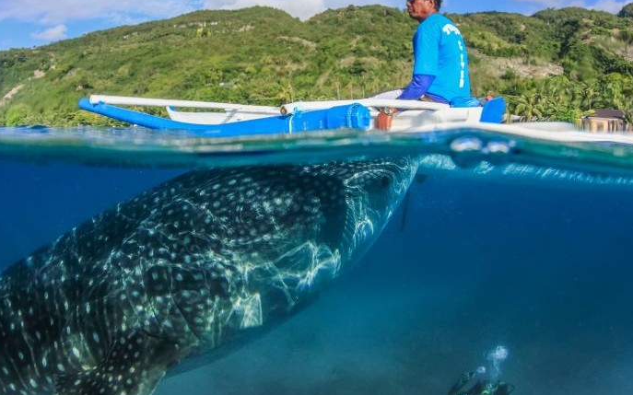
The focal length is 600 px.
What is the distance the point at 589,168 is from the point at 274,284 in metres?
7.86

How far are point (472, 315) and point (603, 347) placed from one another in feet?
14.5

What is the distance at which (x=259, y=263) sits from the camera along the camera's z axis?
5.24 metres

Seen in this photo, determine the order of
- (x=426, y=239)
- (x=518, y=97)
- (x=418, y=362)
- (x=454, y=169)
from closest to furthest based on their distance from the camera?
(x=454, y=169), (x=418, y=362), (x=426, y=239), (x=518, y=97)

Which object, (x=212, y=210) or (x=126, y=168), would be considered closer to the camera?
(x=212, y=210)

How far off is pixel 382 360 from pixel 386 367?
0.71 metres

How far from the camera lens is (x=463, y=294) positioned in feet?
70.2

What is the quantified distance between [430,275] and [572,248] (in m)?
4.45

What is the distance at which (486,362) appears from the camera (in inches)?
388

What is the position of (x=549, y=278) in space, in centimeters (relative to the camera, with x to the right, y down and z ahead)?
(803, 279, 2126)

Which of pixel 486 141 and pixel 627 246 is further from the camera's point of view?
pixel 627 246

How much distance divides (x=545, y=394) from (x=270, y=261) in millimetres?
9473

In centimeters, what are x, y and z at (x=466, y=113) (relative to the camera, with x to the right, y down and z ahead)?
(183, -103, 739)

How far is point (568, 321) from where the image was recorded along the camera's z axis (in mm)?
18172

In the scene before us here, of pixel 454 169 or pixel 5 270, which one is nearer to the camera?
pixel 5 270

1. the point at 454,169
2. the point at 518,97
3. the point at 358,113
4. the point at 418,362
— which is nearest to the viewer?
the point at 358,113

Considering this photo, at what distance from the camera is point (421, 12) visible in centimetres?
669

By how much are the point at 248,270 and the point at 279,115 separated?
11.0 feet

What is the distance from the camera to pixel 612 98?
57.3 metres

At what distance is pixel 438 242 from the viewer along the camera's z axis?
17.7 m

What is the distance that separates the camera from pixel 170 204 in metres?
5.45

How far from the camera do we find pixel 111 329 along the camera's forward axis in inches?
196

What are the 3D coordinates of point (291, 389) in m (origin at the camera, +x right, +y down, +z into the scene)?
(-0.45, 3.42, 10.81)
